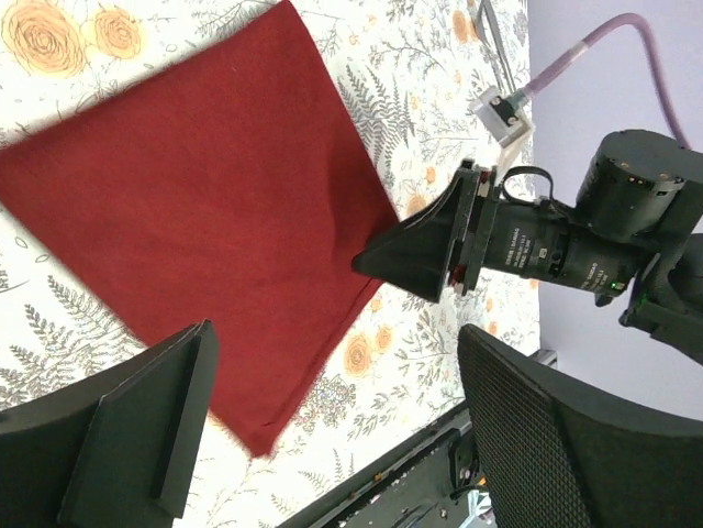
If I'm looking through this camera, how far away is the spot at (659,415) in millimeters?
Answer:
about 76 millimetres
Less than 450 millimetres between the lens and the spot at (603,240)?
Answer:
yep
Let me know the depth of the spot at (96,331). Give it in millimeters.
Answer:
about 260 millimetres
